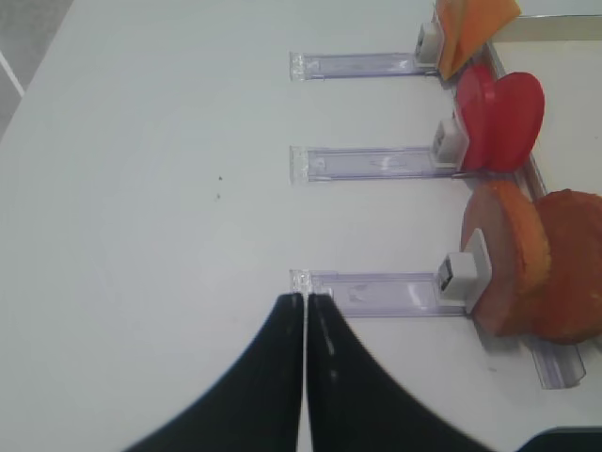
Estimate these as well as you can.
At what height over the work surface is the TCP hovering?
I'd estimate 20.0 centimetres.
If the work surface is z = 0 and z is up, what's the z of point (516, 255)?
It's 9.0 centimetres up.
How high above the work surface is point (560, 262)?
Its height is 5.9 centimetres.
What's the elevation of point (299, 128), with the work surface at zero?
Its height is 0.0 centimetres.
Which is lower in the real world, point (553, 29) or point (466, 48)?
Point (553, 29) is lower.
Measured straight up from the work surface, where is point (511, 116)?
Its height is 6.9 centimetres.
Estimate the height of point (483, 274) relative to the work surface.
Its height is 5.0 centimetres.
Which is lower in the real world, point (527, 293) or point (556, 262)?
It's point (556, 262).
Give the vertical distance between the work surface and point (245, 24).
It's 0.0 centimetres up.
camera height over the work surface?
It's 31.4 centimetres up.
